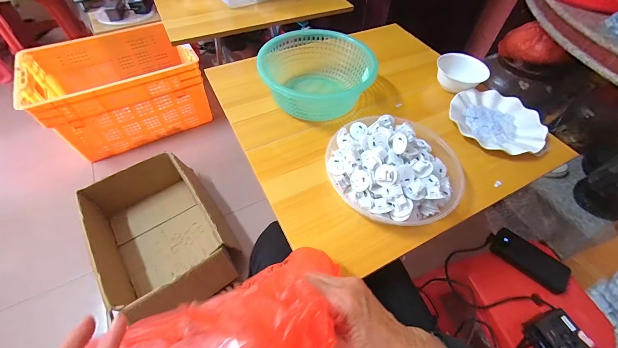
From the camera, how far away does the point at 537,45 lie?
0.956 metres

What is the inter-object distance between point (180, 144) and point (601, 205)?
1.651 metres

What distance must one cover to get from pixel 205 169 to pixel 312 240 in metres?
0.827

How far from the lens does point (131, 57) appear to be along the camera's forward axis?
48.01 inches

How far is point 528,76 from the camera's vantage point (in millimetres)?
1030

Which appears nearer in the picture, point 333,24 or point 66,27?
point 333,24

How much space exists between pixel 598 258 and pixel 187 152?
1431mm

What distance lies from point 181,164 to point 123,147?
37.7 centimetres

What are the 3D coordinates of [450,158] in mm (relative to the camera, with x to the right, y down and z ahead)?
(250, -27, 481)

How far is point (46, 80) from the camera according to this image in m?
1.086

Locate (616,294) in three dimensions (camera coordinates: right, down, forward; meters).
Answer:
(0.693, 0.272, 0.615)

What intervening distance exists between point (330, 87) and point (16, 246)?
1.655 m

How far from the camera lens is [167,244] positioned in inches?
35.71

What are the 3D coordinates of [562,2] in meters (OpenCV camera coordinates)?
(0.704, -0.478, 0.758)

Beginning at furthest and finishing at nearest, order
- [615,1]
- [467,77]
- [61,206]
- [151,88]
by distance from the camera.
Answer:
[61,206], [151,88], [615,1], [467,77]

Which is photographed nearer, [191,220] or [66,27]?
[191,220]

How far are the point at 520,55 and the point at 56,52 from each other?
1.787m

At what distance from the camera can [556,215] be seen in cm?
98.3

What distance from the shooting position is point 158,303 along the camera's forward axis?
648mm

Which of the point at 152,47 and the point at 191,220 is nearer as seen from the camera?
the point at 191,220

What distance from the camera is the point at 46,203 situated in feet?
4.665

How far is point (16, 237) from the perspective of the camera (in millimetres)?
1282

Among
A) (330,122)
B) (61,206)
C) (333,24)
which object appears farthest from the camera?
(61,206)
